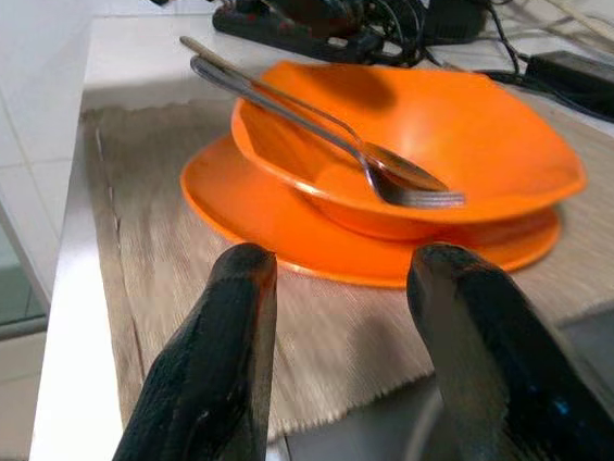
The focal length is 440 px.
**Question:** Let me check the distance from the orange plate at column 248, row 221 to the surface at column 66, row 345. (in mm) Roughly is fine.
**Answer:** 104

**Question:** distance camera the surface at column 586, row 326
(in mm) Roughly is fine.
**Answer:** 225

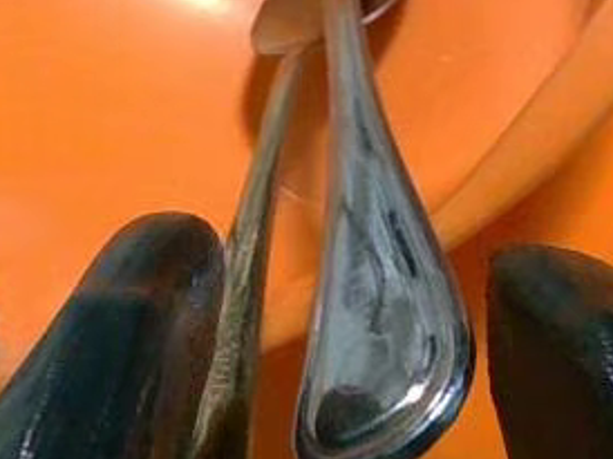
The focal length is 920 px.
**Question:** Let me check the distance from the fork at column 356, row 249 to the surface at column 79, row 410. (in mm) Roughly is fine.
**Answer:** 48

**Question:** distance camera the fork at column 356, row 249
(in mm) Roughly is fine.
**Answer:** 106

